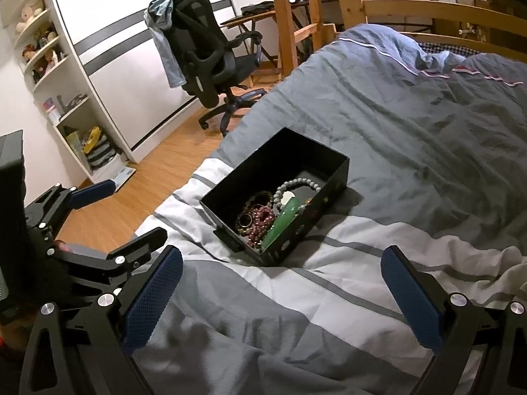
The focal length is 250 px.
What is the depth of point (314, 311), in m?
0.233
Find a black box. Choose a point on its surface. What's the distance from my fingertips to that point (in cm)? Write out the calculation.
Where the fingertips would meet: pixel (285, 249), depth ≈ 12.9 cm
Black box: pixel (290, 155), depth ≈ 40.5 cm
Forward = object depth - fingertip depth = 40.5 - 12.9 = 27.6 cm
Right of the fingertips ≈ 1.1 cm
Down from the fingertips ≈ -8.1 cm
Straight-line distance = √(forward² + right² + down²) = √(27.6² + 1.1² + (-8.1)²) = 28.8 cm
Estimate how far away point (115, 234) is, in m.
1.259
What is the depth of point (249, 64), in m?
1.543
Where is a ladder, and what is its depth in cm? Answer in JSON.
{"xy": [323, 34], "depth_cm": 91.5}
